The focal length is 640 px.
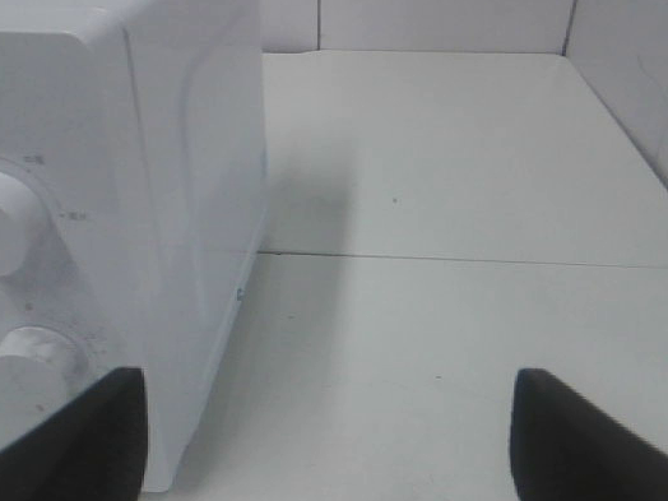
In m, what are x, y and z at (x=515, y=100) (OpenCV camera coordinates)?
(0.250, -0.207, 0.879)

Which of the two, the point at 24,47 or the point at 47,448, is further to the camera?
the point at 24,47

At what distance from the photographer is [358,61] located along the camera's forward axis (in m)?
1.021

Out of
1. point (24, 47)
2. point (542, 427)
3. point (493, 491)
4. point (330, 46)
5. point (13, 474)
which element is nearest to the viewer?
point (13, 474)

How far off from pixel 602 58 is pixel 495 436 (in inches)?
24.85

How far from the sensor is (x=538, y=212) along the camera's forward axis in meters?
0.618

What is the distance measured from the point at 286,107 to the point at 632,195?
438mm

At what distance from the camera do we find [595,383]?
429 mm

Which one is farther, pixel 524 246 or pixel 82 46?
pixel 524 246

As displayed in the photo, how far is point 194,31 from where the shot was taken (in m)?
0.324

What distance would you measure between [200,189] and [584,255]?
35.8 centimetres

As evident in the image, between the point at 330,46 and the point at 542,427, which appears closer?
the point at 542,427

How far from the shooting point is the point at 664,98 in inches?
26.11

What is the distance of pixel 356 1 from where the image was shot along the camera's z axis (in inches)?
38.15

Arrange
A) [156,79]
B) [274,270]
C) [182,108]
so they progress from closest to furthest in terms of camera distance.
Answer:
[156,79] < [182,108] < [274,270]

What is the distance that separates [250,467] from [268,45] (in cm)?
78.9

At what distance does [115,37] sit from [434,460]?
0.280 m

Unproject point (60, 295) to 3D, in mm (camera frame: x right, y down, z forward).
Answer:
(-113, 19, 266)

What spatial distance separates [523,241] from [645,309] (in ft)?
0.384

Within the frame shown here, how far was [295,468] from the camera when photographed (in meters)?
0.367

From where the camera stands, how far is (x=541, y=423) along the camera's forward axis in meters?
0.108

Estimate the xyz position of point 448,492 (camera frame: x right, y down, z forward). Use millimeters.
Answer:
(63, 133, 354)

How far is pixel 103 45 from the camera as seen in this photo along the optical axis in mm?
223
